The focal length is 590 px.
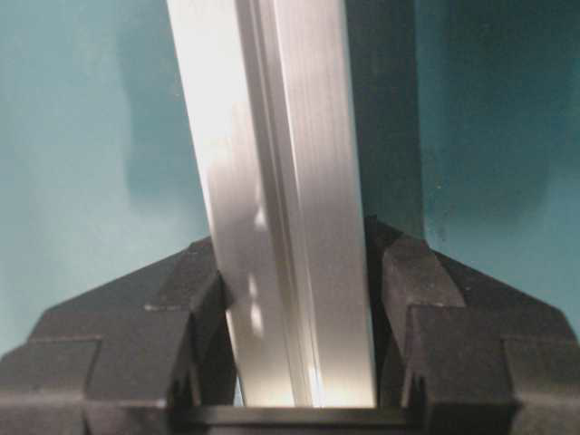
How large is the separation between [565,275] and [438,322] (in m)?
0.103

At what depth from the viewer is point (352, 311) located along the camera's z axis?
11.6cm

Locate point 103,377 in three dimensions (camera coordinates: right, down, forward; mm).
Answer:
(-23, 19, 75)

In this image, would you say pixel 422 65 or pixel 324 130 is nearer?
pixel 324 130

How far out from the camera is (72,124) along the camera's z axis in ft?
0.518

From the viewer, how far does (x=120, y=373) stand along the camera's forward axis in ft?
0.248

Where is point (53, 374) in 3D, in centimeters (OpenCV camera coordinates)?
(-3.0, 1.9, 7.5)

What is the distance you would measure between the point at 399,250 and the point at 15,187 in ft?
0.364

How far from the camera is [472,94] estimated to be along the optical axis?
15.3cm

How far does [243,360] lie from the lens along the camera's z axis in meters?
0.121

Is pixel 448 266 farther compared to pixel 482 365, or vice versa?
pixel 448 266

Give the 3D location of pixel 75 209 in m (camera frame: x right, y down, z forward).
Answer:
(-0.060, -0.005, 0.167)

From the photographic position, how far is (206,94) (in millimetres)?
104

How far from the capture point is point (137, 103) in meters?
0.155

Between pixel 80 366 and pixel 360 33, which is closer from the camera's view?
pixel 80 366

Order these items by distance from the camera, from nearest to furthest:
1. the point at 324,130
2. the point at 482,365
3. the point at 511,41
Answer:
the point at 482,365 < the point at 324,130 < the point at 511,41

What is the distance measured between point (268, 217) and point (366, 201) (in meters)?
0.066

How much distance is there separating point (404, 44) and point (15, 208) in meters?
0.116

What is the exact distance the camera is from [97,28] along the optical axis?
14.9 centimetres

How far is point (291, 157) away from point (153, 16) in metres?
0.065

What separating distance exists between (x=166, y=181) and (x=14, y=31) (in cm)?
5.4

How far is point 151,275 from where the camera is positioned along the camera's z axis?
0.348 ft

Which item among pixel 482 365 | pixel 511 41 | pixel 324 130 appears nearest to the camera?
pixel 482 365
